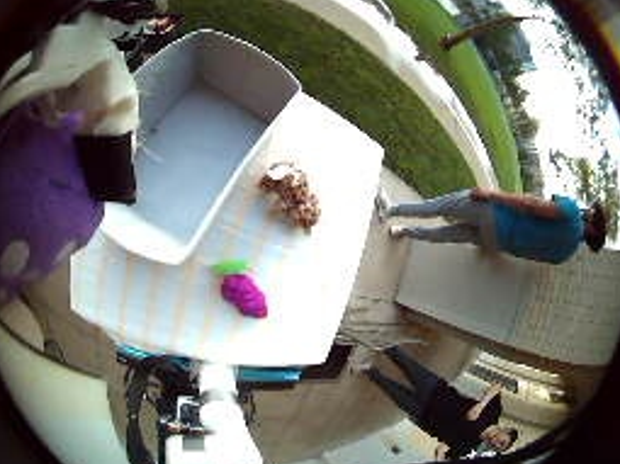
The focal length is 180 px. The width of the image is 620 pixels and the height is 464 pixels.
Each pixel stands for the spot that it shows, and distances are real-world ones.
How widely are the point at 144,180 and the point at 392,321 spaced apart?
223.1cm

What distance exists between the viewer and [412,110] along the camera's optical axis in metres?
1.772

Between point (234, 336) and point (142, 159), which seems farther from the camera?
point (234, 336)

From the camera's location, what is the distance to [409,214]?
138.2 cm

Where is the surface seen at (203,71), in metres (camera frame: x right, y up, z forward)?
(-0.221, 0.335, 0.259)

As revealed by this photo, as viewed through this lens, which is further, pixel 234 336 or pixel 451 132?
pixel 451 132

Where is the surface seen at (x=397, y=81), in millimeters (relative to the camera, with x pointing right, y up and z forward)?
(1090, 1788, 1660)

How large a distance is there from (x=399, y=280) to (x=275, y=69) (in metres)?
1.994

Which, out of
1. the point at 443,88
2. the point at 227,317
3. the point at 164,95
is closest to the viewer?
the point at 164,95

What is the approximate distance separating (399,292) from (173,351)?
1.937m

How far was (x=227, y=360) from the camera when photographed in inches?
14.37

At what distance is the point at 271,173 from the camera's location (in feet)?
0.953

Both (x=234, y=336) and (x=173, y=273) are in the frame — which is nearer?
(x=173, y=273)

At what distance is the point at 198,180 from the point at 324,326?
479mm

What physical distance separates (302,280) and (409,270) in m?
1.695

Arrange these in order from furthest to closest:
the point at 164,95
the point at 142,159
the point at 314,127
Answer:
the point at 314,127, the point at 142,159, the point at 164,95

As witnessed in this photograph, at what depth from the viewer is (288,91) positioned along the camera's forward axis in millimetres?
265

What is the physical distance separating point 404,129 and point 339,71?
92.4cm

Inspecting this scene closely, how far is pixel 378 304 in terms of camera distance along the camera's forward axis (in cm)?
165.7

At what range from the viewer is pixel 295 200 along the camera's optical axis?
35.2 centimetres

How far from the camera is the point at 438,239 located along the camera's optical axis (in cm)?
131.3

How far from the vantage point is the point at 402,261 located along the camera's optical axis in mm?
1775

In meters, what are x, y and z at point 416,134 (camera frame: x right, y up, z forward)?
(1.266, 1.109, 1.794)
